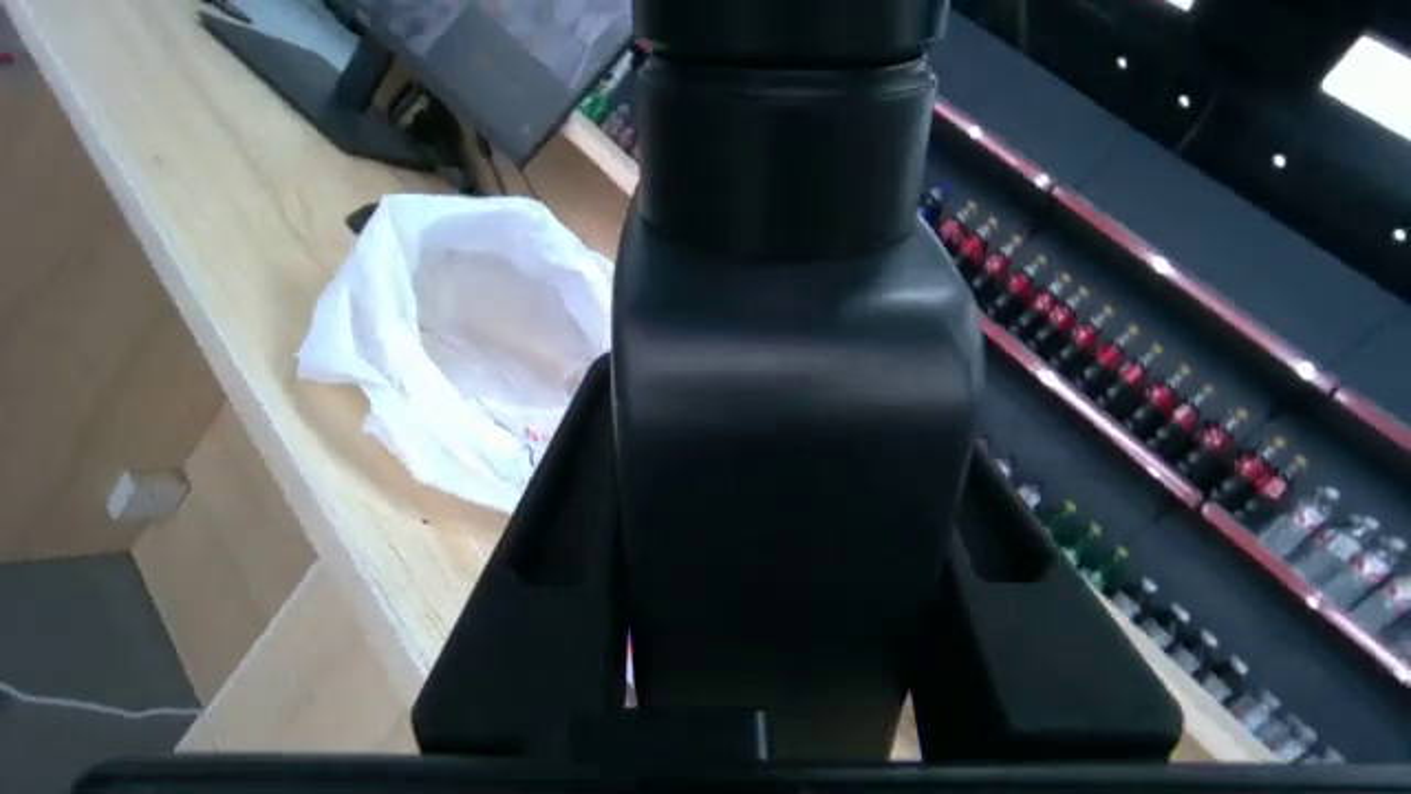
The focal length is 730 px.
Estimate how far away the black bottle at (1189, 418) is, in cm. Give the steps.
Physical size ≈ 22.0 cm
Edge pixels: (1160, 455), (1214, 388)
Size in the image = √((1214 - 1160)² + (455 - 388)²) = 86 px
Distance = focal length · physical size / size in the image = 730 · 22.0 / 86 = 186.7 cm
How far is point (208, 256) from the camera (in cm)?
46.0
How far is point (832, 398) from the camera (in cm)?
6.7
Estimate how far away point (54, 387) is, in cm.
99.4
